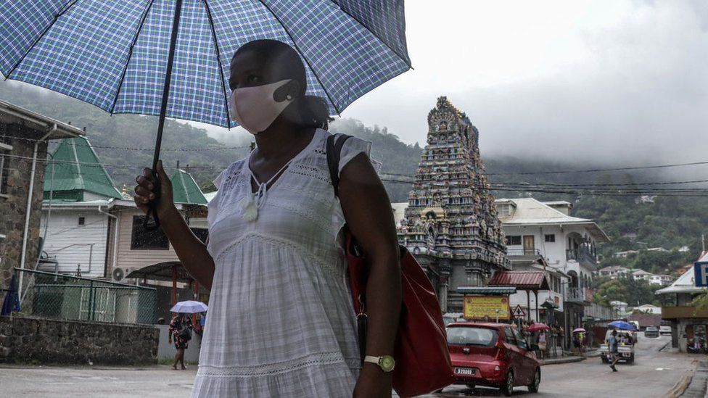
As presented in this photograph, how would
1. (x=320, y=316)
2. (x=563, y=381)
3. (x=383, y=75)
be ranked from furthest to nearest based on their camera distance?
1. (x=563, y=381)
2. (x=383, y=75)
3. (x=320, y=316)

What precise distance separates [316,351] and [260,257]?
1.07 feet

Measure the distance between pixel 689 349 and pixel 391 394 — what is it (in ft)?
189

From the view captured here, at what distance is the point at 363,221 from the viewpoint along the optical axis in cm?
210

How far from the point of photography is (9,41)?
309cm

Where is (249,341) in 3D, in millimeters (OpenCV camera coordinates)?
(-304, 418, 2043)

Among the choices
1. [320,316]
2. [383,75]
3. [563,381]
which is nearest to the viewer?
[320,316]

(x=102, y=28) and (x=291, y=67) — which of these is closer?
(x=291, y=67)

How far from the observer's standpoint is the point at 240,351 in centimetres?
205

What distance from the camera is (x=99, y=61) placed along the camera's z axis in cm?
326

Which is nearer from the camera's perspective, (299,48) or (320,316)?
(320,316)

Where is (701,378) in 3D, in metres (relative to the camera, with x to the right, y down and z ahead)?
(10.82, 5.57, 21.75)

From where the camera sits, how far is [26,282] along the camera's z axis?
18500mm

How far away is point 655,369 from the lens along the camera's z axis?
28734 mm

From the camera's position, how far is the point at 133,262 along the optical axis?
28.1 m

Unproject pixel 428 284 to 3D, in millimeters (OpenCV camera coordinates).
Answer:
(235, 270, 2207)

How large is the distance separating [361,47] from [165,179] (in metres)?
0.98

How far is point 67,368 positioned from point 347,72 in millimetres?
13858

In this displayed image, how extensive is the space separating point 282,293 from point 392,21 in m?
1.30

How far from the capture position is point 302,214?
2105 millimetres

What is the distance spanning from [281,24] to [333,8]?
31 cm

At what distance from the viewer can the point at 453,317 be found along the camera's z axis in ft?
92.1

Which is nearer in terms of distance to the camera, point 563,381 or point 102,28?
point 102,28
